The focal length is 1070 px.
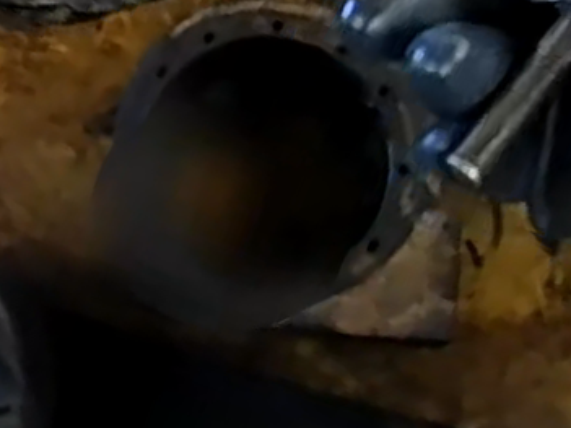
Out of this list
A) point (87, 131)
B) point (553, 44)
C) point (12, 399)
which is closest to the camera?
point (553, 44)

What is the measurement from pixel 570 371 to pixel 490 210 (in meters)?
0.133

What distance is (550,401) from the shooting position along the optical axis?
2.598ft

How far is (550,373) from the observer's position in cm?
78.6

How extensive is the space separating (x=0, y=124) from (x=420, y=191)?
13.75 inches

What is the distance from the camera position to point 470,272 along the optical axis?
0.819m

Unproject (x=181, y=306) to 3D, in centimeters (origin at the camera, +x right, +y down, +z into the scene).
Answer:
(-7.8, 7.0, 80.7)

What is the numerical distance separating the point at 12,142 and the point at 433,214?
34.9 centimetres

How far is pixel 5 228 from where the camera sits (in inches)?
32.63

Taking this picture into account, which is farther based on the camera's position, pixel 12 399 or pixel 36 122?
pixel 36 122

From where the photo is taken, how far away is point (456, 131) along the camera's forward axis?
0.273m

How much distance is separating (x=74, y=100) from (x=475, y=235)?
334 mm

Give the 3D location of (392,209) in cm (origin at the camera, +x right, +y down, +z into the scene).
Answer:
(7.3, -0.3, 72.2)

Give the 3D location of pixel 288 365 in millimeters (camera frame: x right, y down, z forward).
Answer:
(3, 111, 791)

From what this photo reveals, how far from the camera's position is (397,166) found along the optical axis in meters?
0.729

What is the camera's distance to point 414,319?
0.707m

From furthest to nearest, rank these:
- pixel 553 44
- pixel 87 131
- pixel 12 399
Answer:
pixel 87 131, pixel 12 399, pixel 553 44

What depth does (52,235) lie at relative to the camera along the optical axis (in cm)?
81.2

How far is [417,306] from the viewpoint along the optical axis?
2.322 ft

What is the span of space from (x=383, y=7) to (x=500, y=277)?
571 millimetres

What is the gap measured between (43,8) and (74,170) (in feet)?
1.047

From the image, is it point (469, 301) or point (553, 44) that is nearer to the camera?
point (553, 44)
